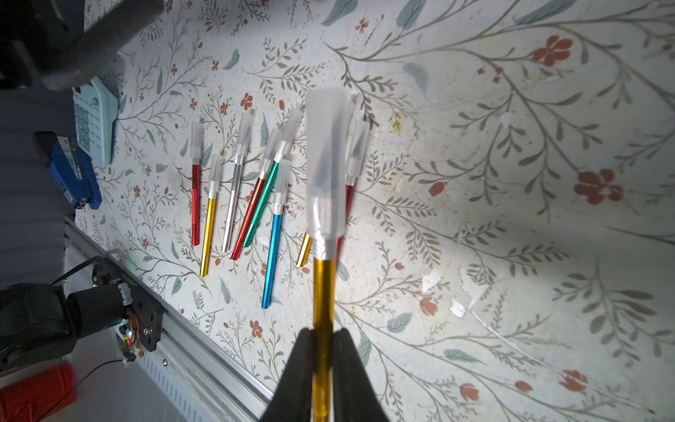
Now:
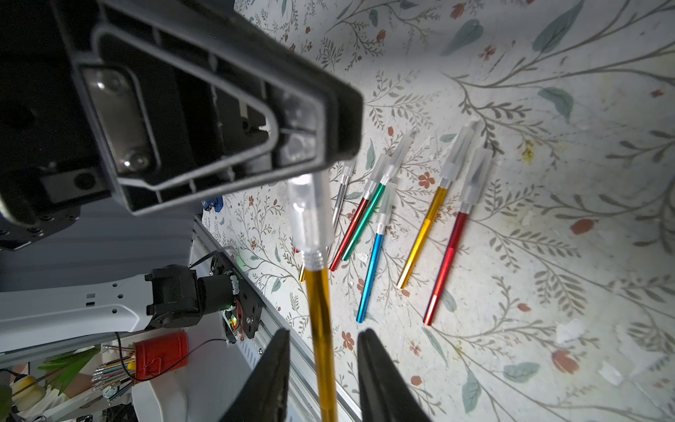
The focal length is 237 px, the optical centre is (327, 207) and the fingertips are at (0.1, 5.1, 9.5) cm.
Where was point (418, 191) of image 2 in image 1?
[311, 167]
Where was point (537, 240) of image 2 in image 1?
[406, 205]
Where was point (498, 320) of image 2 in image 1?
[381, 281]
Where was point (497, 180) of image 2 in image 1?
[375, 152]
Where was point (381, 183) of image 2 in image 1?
[275, 161]
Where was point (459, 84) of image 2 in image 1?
[340, 56]
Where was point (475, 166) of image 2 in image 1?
[355, 139]
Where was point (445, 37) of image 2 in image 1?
[325, 5]
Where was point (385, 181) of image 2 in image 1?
[278, 159]
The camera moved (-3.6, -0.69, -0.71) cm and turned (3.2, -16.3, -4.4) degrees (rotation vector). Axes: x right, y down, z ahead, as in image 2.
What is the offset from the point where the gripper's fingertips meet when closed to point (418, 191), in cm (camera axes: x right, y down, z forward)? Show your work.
Match in image 1: (311, 167)
Lens distortion: small
Without the rotation = (311, 167) rotated by (-3.2, 16.3, 4.4) degrees = (382, 181)
Parallax in x = 382 − 418 = -36 px
Pixels from centre = 382 − 327 = 55 px
Depth = (focal length × move right − pixels from centre × move ahead) / parallax = (237 × (-3.6) − 55 × (-0.71)) / (-36) = (-853.2 − (-39.05)) / (-36) = -814.15 / (-36) = 22.6 cm
Right of the camera ≈ 8.8 cm
Down from the camera ≈ -1.4 cm
From the fingertips = (right, down, depth) − fingertips = (8.8, -1.4, 22.6) − (0.1, 5.1, 9.5) = (8.7, -6.5, 13.1) cm
Would closing now pinch that exact spot? no
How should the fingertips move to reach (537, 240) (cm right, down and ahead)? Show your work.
Match in image 1: (406, 205)
Lens distortion: small
Without the rotation = (406, 205) rotated by (-3.2, 16.3, 4.4) degrees = (491, 229)
Parallax in x = 491 − 537 = -46 px
Pixels from centre = 491 − 327 = 164 px
Depth = (focal length × move right − pixels from centre × move ahead) / parallax = (237 × (-3.6) − 164 × (-0.71)) / (-46) = (-853.2 − (-116.44)) / (-46) = -736.76 / (-46) = 16.0 cm
Right of the camera ≈ 14.3 cm
Down from the camera ≈ 2.1 cm
From the fingertips = (right, down, depth) − fingertips = (14.3, 2.1, 16.0) − (0.1, 5.1, 9.5) = (14.2, -3.0, 6.5) cm
Would closing now pinch that exact spot? no
